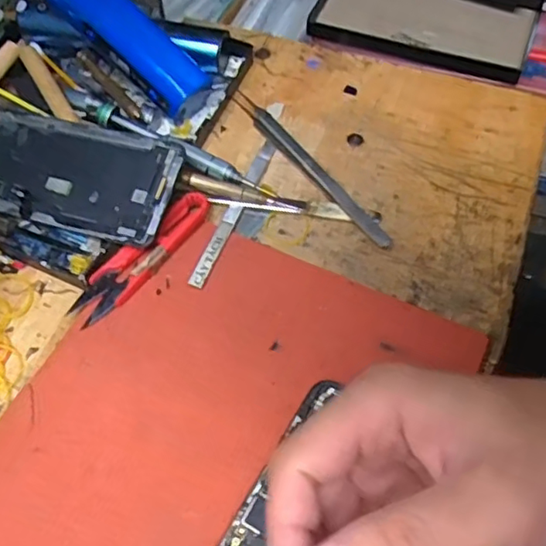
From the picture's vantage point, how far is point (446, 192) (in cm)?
37.7

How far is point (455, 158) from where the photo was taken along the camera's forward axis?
1.289ft

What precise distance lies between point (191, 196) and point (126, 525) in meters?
0.185

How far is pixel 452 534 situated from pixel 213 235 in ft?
0.740

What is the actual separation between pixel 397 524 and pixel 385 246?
20.4cm

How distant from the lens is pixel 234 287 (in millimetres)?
337

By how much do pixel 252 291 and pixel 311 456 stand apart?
0.146 metres

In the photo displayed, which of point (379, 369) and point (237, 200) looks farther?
point (237, 200)

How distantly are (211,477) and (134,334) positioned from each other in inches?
3.45

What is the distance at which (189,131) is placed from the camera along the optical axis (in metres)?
0.402

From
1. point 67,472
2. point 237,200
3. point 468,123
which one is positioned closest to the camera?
point 67,472

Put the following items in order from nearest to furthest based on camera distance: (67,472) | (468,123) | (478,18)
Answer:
(67,472)
(468,123)
(478,18)

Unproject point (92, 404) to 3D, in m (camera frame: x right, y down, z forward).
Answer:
(-0.092, 0.067, 0.303)

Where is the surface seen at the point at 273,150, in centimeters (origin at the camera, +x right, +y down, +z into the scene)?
(0.0, -8.1, 40.0)

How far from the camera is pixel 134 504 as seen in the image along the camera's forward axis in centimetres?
27.9

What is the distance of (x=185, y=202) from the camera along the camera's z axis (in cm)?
36.1

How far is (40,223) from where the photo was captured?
35.4 centimetres

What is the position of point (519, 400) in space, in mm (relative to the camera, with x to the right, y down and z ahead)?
(84, 43, 206)

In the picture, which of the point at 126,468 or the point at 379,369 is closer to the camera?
the point at 379,369

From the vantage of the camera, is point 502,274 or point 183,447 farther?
point 502,274

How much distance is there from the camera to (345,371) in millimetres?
309

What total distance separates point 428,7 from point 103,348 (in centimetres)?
39.4

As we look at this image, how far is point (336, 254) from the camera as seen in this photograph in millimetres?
355
